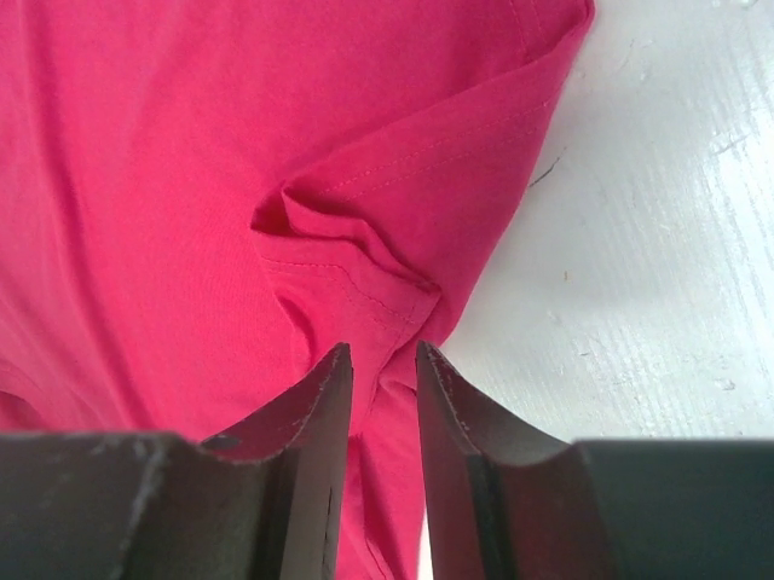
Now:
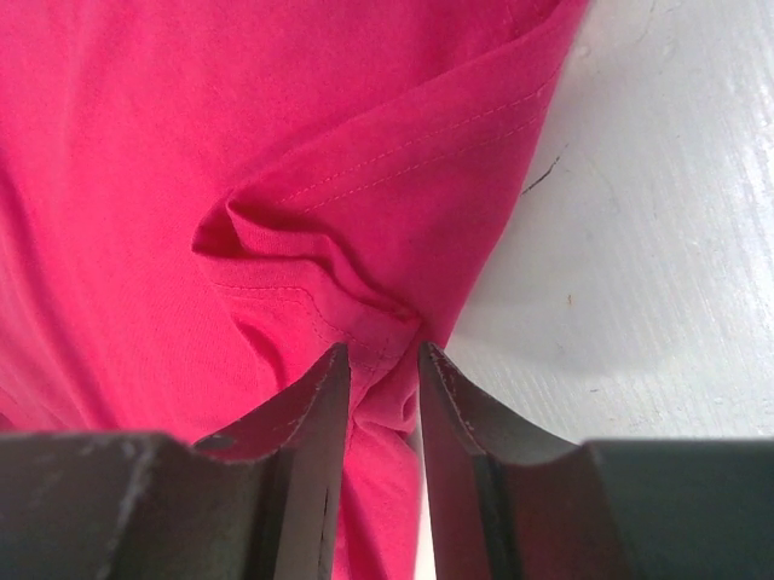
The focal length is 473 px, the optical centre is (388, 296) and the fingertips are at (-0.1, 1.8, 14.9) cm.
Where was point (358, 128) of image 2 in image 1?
[397, 131]
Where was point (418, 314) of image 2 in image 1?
[439, 287]
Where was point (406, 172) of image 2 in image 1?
[435, 166]
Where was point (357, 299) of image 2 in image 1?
[389, 272]
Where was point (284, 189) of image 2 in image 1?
[331, 179]
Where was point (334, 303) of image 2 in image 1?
[368, 277]
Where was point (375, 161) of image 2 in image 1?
[409, 157]
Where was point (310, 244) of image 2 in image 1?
[349, 227]
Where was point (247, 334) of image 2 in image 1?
[286, 306]
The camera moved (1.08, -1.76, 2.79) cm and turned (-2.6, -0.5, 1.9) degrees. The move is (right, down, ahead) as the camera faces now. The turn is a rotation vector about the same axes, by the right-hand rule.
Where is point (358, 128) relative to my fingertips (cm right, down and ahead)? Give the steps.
Same point in image 1: (397, 131)
Lens distortion: small
Without the rotation = (397, 131) rotated by (2.6, 0.5, -1.9) degrees = (395, 106)
Shift in x = 395 - 358 = 37 px
Pixels from centre = 395 - 388 = 7 px
Depth = (focal length * move right - pixels from centre * move ahead) / shift = (473 * 1.08 - 7 * 2.79) / 37 = (510.84 - 19.53) / 37 = 491.31 / 37 = 13.3 cm
Right of the camera = (x - centre x) * depth / focal length = (358 - 388) * 13.3 / 473 = -0.8 cm
Down from the camera = (y - centre y) * depth / focal length = (128 - 296) * 13.3 / 473 = -4.7 cm
Offset = (right, down, depth) - fingertips = (-0.8, -4.7, 13.3) - (-0.1, 1.8, 14.9) = (-0.7, -6.5, -1.6) cm
Between the fingers? no
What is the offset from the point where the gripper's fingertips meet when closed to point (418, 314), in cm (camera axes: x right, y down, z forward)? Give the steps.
Same point in image 1: (439, 287)
Lens distortion: small
Without the rotation = (439, 287) rotated by (2.6, 0.5, -1.9) degrees = (443, 264)
Shift in y = 264 - 314 = -50 px
Pixels from centre = 264 - 296 = -32 px
Depth = (focal length * move down - pixels from centre * move ahead) / shift = (473 * (-1.76) - (-32) * 2.79) / (-50) = (-832.48 - (-89.28)) / (-50) = -743.2 / (-50) = 14.9 cm
Right of the camera = (x - centre x) * depth / focal length = (418 - 388) * 14.9 / 473 = 0.9 cm
Down from the camera = (y - centre y) * depth / focal length = (314 - 296) * 14.9 / 473 = 0.6 cm
Offset = (right, down, depth) - fingertips = (0.9, 0.6, 14.9) - (-0.1, 1.8, 14.9) = (1.0, -1.2, 0.0) cm
Between the fingers? maybe
